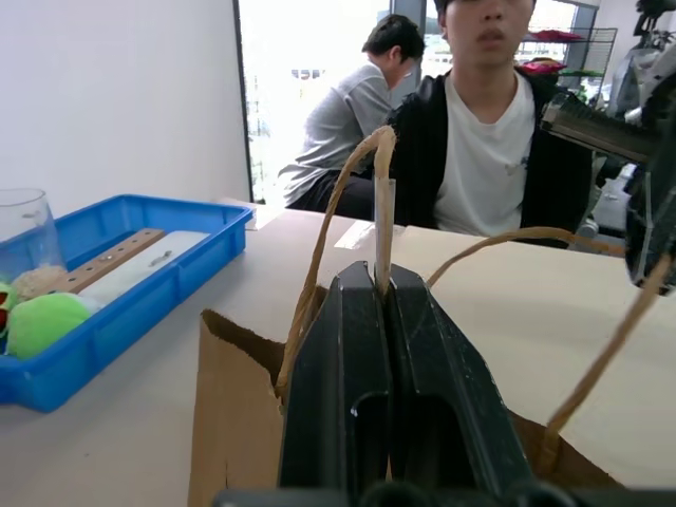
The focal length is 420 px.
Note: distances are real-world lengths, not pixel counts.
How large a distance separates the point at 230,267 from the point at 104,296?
0.551ft

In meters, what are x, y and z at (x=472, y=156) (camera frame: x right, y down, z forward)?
(0.301, -0.216, 0.915)

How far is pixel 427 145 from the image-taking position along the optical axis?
918 millimetres

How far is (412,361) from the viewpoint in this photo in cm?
6.3

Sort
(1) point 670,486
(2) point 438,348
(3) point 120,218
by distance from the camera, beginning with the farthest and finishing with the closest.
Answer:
(3) point 120,218, (1) point 670,486, (2) point 438,348

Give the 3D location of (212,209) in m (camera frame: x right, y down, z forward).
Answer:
(-0.182, -0.068, 0.622)

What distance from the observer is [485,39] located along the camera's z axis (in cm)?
80.6

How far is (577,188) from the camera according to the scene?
93.0 cm

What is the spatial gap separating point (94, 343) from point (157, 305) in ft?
0.29

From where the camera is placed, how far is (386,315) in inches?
2.96

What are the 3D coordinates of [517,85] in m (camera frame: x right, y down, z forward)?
(0.393, -0.369, 0.895)

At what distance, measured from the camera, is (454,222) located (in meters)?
0.98

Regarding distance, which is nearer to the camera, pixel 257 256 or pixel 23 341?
pixel 23 341

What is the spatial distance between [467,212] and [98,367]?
79.8 centimetres

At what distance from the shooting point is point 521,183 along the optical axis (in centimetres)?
93.1

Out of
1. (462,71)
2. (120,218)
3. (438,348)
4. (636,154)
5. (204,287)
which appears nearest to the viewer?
(438,348)

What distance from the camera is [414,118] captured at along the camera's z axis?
913 mm

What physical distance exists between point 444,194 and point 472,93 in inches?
8.78

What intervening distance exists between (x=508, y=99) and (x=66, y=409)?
932 millimetres

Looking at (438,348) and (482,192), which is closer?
(438,348)

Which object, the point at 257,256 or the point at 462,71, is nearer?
the point at 257,256

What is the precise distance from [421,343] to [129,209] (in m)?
0.69

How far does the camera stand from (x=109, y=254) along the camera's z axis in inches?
20.53
